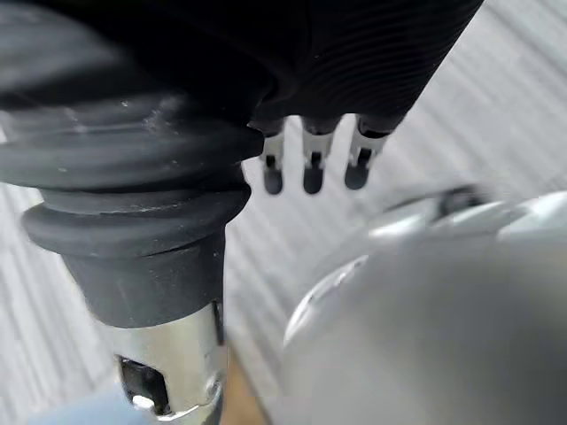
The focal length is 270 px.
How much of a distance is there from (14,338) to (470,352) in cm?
123.4

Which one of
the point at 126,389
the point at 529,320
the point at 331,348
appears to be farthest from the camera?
the point at 331,348

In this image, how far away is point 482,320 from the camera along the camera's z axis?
0.172m

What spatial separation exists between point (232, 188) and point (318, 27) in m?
0.042

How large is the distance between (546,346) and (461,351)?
0.042 metres

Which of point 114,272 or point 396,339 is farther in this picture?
point 396,339

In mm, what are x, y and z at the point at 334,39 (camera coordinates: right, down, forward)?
(14, -44, 63)

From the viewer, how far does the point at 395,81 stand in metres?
0.083

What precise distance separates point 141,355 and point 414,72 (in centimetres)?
11.8

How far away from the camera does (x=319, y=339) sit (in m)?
0.265

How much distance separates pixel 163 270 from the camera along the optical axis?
0.067m

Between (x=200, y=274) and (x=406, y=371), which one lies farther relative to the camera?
(x=406, y=371)

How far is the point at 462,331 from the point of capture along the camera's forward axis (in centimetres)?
17.5

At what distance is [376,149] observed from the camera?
14.6 centimetres

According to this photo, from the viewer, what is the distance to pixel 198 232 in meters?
0.065

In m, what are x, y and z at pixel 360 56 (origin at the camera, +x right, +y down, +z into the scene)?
(0.022, -0.044, 0.070)

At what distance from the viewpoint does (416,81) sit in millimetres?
87
